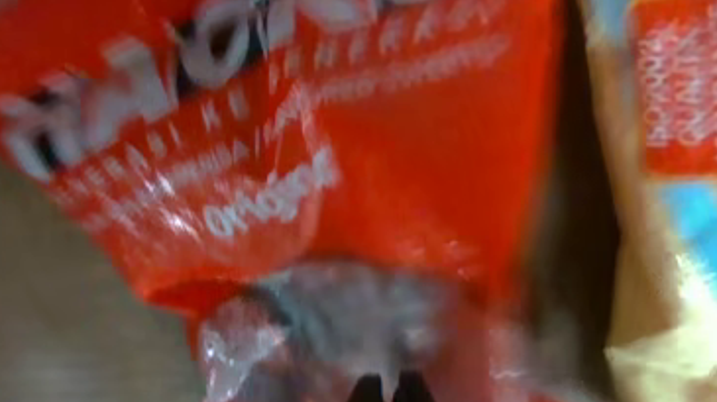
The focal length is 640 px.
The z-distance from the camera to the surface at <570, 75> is 0.126 m.
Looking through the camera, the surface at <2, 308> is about 0.171 m away.
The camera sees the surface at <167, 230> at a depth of 0.146 m.
